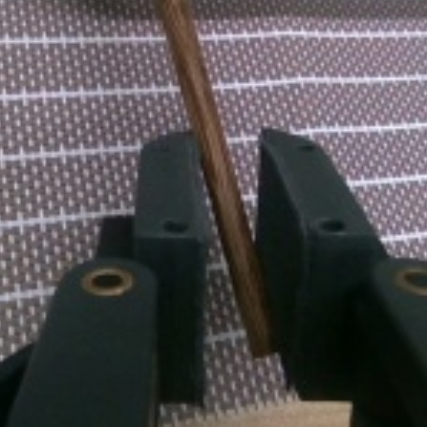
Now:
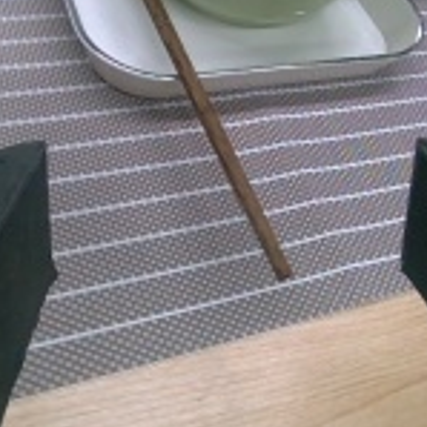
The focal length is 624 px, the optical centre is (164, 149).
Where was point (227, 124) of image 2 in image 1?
[212, 36]
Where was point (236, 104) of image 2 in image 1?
[234, 4]
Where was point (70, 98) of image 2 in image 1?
out of view
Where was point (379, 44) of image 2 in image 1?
out of view
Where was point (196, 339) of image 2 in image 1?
hidden
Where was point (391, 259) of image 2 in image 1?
out of view
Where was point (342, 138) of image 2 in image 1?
[394, 81]
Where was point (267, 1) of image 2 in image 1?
out of view
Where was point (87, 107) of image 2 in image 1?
out of view
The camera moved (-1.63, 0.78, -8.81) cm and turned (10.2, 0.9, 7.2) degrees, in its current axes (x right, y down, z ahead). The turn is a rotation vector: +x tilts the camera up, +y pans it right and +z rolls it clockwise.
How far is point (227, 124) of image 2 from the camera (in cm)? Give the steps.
Match in image 1: (212, 36)
Lens distortion: small
With the camera's turn undone = (212, 36) rotated by (-10.2, -0.9, -7.2) degrees = (194, 144)
Parallax in x = 194 - 227 = -33 px
Pixels from centre = 194 - 164 = 30 px
Depth = (focal length * move right - pixels from centre * move ahead) / parallax = (624 * (-1.63) - 30 * (-8.81)) / (-33) = (-1017.12 - (-264.3)) / (-33) = -752.82 / (-33) = 22.8 cm
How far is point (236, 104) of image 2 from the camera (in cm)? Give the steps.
Match in image 1: (234, 4)
Lens distortion: small
With the camera's turn undone = (234, 4) rotated by (-10.2, -0.9, -7.2) degrees = (211, 111)
Parallax in x = 211 - 236 = -25 px
Pixels from centre = 211 - 164 = 47 px
Depth = (focal length * move right - pixels from centre * move ahead) / parallax = (624 * (-1.63) - 47 * (-8.81)) / (-25) = (-1017.12 - (-414.07)) / (-25) = -603.05 / (-25) = 24.1 cm
